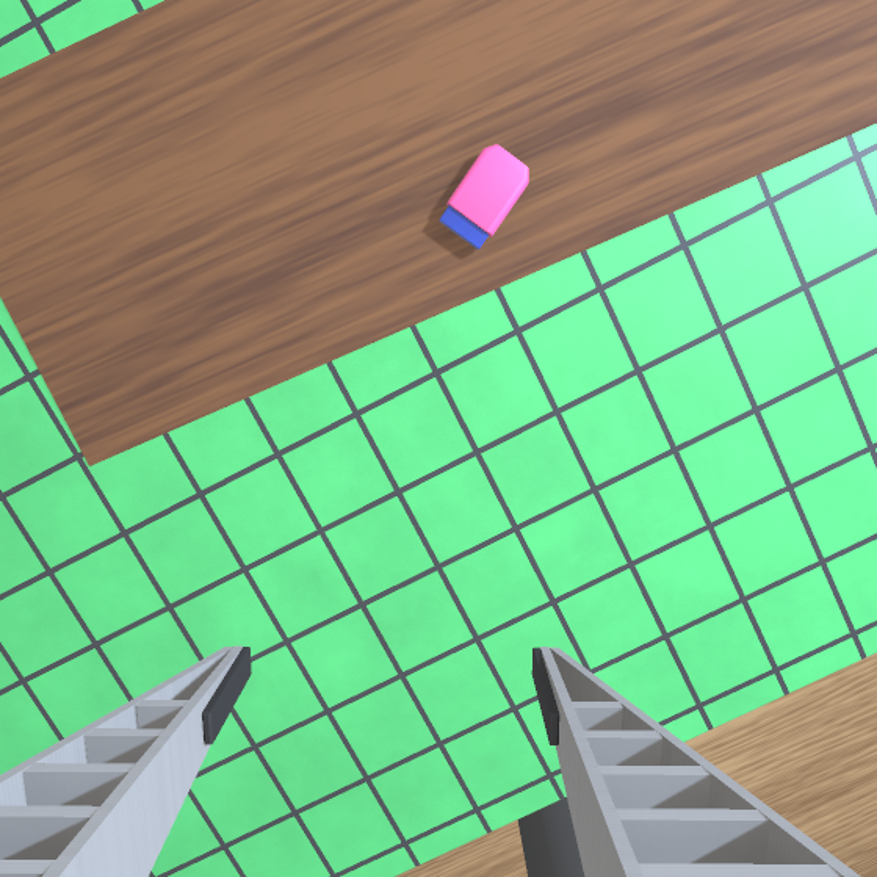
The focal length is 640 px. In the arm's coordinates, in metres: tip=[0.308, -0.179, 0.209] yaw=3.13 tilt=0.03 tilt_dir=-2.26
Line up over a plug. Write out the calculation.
Plug: at (486, 194)
Where the gripper would land: (418, 439)
Error right in the image ≈ 0.038 m
Error up in the image ≈ 0.139 m
Image right, in the arm's axes = (cos(yaw), sin(yaw)) = (cos(3.13), sin(3.13)) = (-1.000, 0.012)
Image up, in the arm's axes = (-sin(yaw), cos(yaw)) = (-0.012, -1.000)
Move = error right · image right + error up · image up = 0.038 · (-1.000, 0.012) + 0.139 · (-0.012, -1.000) = (-0.040, -0.139) m
Target = tip + move = (0.308, -0.179) + (-0.040, -0.139) = (0.268, -0.318) m
Length of the move = √((-0.040)² + (-0.139)²) = 0.145 m
Lined up before the move (within 0.02 m)? 0.145 ≥ 0.02, so no
